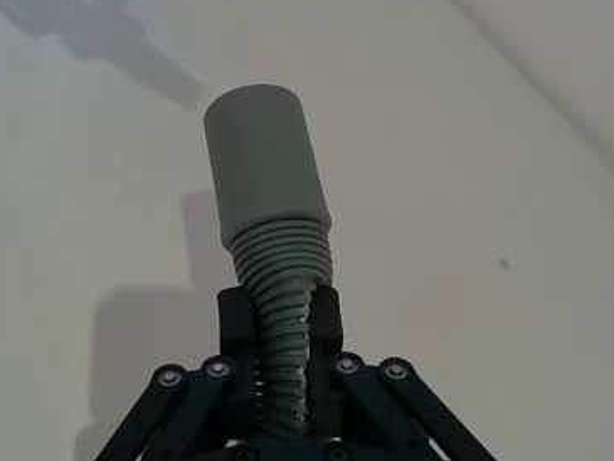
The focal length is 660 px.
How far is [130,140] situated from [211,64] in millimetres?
76

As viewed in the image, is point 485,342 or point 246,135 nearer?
point 246,135

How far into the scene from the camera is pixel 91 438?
22.8 centimetres

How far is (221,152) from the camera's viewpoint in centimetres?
17.7

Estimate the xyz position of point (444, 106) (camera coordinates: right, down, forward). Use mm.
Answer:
(83, -75, 409)

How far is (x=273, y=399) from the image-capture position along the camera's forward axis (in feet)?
0.510

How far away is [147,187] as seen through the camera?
30.2cm

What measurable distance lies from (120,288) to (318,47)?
0.209m

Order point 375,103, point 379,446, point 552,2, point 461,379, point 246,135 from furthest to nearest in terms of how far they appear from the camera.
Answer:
point 552,2 > point 375,103 > point 461,379 > point 246,135 > point 379,446

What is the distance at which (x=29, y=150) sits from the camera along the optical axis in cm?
29.2

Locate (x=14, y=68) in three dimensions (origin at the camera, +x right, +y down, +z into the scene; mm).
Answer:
(-147, -81, 318)

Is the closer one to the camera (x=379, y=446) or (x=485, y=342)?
(x=379, y=446)

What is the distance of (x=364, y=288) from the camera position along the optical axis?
1.018ft

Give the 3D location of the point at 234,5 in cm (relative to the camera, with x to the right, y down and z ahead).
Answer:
(-4.5, -13.8, 40.2)

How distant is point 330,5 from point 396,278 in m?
0.207

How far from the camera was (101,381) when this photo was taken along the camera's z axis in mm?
243

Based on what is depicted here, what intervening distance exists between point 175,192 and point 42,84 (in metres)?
0.089

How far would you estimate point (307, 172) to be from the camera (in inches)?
6.92

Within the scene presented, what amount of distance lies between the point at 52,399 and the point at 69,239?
0.071 metres

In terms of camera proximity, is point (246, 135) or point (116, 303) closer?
point (246, 135)

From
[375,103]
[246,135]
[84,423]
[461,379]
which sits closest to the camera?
[246,135]

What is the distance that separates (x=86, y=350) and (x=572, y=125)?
0.343 metres

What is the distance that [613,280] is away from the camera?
367mm
